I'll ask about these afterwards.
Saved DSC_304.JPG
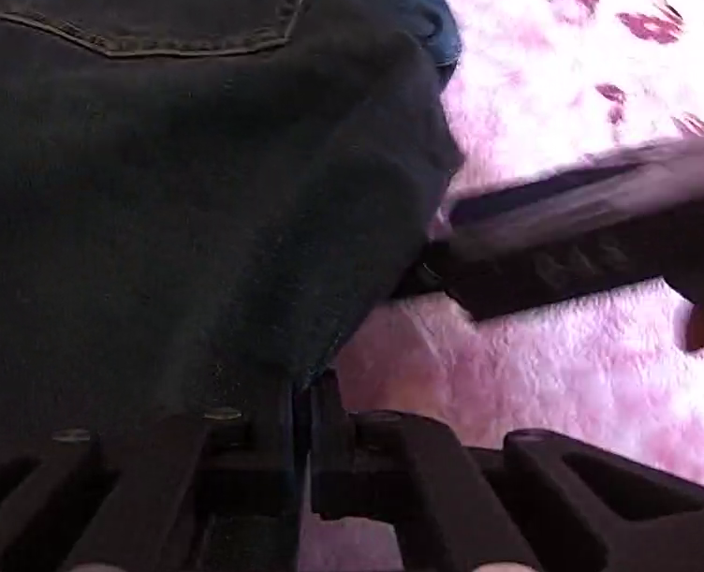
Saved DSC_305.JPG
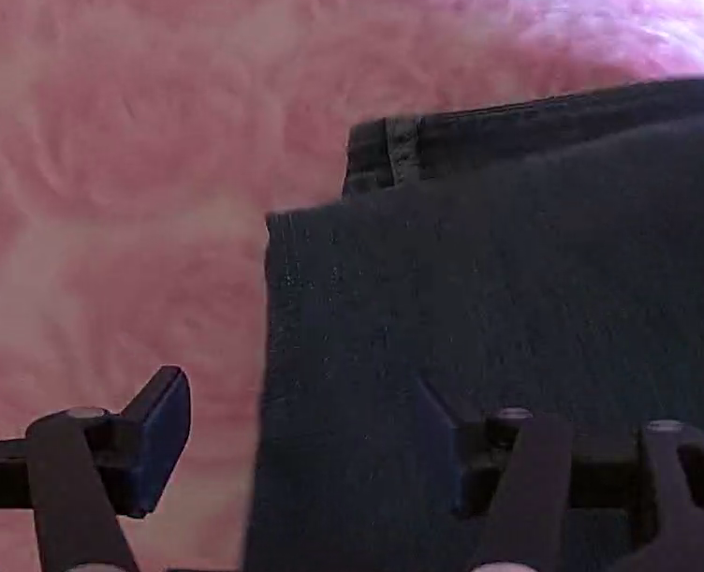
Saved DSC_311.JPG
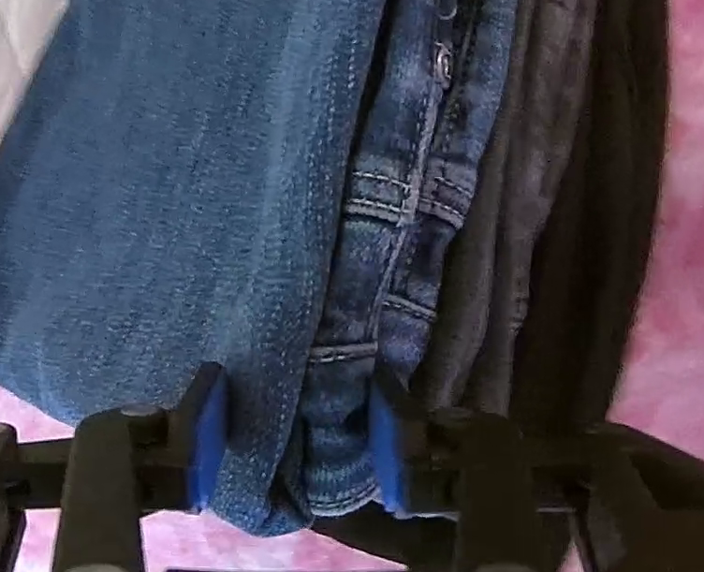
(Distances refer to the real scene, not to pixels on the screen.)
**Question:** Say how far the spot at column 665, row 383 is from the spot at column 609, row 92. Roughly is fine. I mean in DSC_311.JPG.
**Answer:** approximately 10 centimeters

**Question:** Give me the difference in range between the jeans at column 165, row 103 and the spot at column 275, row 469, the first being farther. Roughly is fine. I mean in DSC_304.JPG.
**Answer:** approximately 17 centimeters

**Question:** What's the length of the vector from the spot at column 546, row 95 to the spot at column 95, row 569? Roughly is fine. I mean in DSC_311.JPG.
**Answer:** approximately 18 centimeters

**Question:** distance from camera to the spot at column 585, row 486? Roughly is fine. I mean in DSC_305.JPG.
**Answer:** approximately 9 centimeters

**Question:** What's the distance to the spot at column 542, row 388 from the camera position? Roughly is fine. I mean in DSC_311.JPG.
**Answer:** approximately 21 centimeters

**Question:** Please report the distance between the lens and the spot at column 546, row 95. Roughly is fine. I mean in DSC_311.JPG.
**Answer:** approximately 20 centimeters

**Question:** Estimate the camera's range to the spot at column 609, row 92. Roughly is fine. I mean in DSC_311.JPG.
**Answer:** approximately 21 centimeters

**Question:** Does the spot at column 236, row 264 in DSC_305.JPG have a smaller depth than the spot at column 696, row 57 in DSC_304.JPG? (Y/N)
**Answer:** Y

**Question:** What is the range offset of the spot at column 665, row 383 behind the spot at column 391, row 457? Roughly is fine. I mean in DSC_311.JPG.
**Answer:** approximately 10 centimeters

